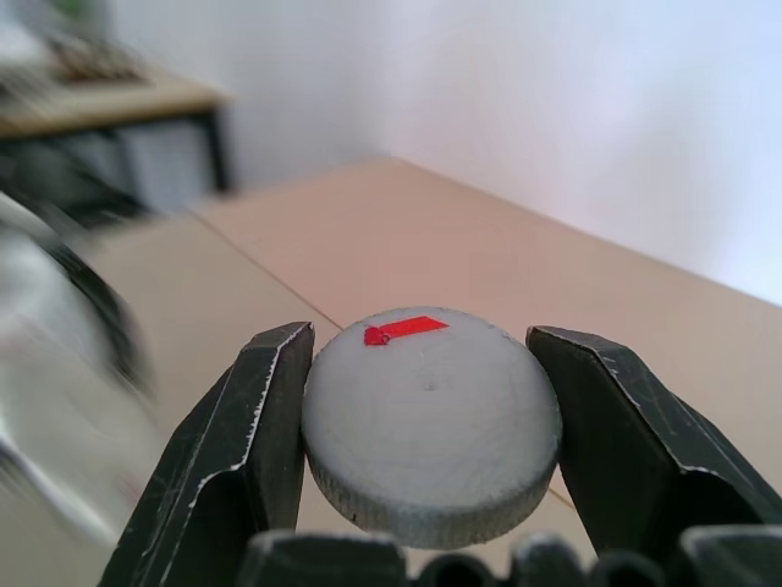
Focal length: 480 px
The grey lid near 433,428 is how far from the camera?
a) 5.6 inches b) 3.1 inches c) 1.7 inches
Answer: b
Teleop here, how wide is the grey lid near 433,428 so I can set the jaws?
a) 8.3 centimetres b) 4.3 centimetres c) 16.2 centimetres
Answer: b
